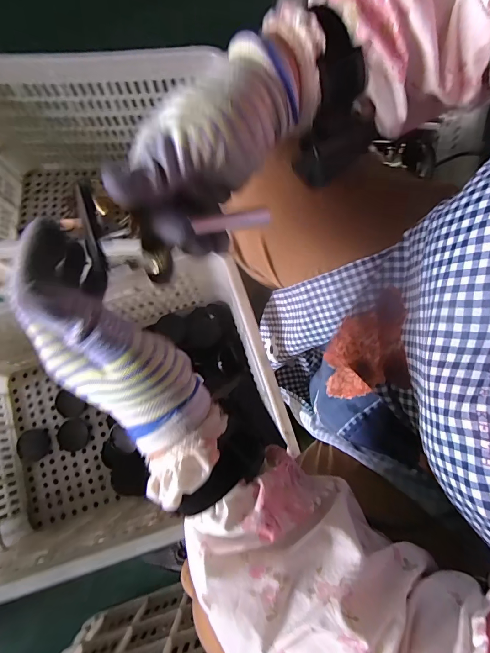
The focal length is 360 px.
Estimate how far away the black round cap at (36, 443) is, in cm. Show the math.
Edges: (16, 445), (51, 445)
True size ~ 7.1 cm
Apparent size = 51 - 16 = 35 px
Distance from the camera = focal length * true size / apparent size = 360 * 7.1 / 35 = 73.0 cm
